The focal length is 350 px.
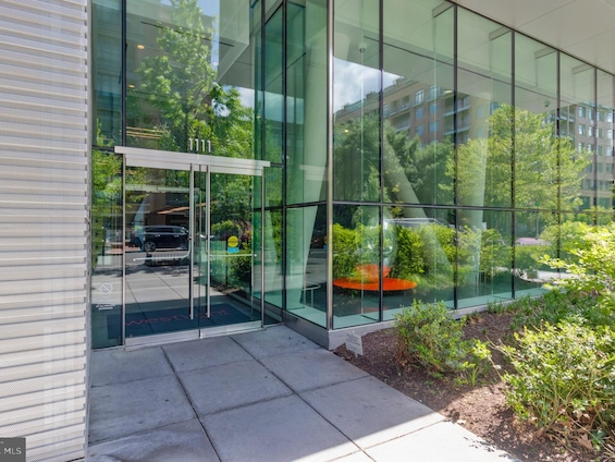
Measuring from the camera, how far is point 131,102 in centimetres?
495

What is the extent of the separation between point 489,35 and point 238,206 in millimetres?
6263

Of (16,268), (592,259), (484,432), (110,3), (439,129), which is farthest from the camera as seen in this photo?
(439,129)

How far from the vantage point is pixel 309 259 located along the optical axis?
5.63m

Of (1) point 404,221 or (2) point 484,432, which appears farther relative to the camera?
(1) point 404,221

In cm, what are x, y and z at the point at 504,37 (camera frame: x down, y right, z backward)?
(-411, 419, -758)

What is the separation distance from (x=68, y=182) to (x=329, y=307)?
143 inches

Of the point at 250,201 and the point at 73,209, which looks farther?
the point at 250,201

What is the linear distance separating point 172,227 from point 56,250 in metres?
3.14

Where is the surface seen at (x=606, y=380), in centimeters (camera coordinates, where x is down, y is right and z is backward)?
(116, 233, -279)

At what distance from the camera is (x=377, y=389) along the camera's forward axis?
3757 mm

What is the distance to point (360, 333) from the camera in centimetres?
520

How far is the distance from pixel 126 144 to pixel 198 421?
3734 mm

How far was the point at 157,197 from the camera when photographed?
202 inches

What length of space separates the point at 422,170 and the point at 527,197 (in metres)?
3.19

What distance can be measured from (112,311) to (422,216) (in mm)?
5087

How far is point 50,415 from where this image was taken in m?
2.16

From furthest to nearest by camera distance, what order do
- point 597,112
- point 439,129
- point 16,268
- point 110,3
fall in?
point 597,112 > point 439,129 > point 110,3 > point 16,268

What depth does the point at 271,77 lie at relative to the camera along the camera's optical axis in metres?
6.39

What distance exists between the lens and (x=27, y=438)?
82.4 inches

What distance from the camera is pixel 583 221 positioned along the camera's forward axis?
30.1 feet

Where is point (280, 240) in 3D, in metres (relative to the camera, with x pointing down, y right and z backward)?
(0.17, -0.49, -6.26)

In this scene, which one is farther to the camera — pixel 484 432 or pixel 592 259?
pixel 592 259
